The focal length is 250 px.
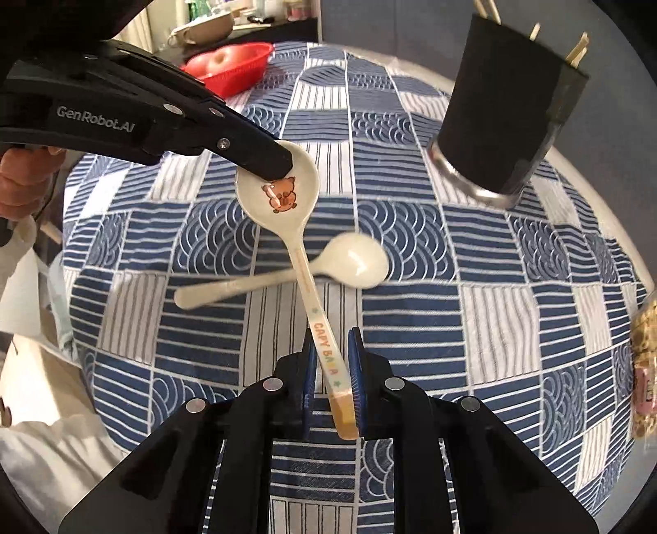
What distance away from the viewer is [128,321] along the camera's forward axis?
157 millimetres

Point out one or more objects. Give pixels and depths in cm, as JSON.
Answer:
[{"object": "blue patterned tablecloth", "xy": [452, 329], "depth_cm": 15.3}, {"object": "red basket", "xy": [230, 66], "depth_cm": 24.1}, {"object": "plain cream spoon", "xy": [357, 259], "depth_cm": 16.8}]

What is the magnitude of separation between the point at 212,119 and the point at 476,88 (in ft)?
0.61

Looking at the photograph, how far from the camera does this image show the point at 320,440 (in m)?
0.13

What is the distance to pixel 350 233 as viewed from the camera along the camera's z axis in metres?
0.17

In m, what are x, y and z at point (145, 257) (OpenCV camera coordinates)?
(-0.160, -0.014, 0.180)

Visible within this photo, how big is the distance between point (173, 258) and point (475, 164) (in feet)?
0.88

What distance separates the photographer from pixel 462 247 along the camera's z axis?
0.589 ft

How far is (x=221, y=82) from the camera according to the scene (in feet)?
0.82

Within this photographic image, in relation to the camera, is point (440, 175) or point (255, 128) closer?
point (255, 128)

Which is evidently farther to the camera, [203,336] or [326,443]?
[203,336]

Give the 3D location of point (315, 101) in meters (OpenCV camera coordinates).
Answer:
(-0.016, -0.224, 0.275)

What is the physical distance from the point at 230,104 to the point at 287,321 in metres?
0.31

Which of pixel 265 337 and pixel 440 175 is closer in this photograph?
pixel 265 337

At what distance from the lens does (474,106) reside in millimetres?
142

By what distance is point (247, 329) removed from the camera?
6.17 inches

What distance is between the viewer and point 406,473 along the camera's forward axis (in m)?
0.04

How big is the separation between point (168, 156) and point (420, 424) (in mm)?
339
